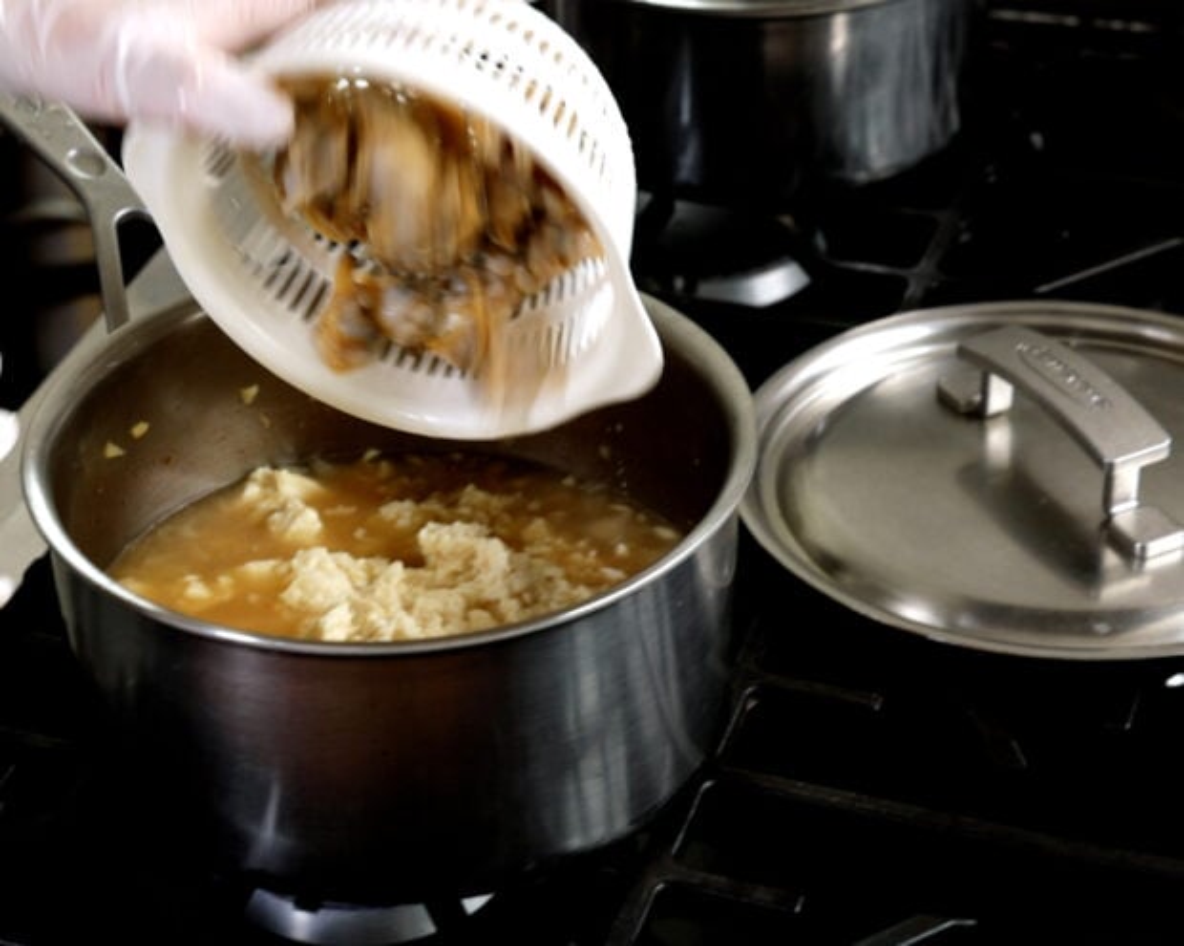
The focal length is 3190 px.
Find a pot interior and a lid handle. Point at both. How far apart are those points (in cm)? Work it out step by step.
Pot interior: pixel (249, 421), depth ≈ 95.0 cm
Lid handle: pixel (1079, 417), depth ≈ 88.6 cm
Offset in the image plane ≈ 23.7 cm
Depth offset = 95.0 - 88.6 = 6.4 cm
Straight-line distance = √(offset in the image plane² + depth offset²) = √(23.7² + 6.4²) = 24.5 cm
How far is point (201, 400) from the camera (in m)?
0.929
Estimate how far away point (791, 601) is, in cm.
88.3
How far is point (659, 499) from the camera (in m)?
0.932
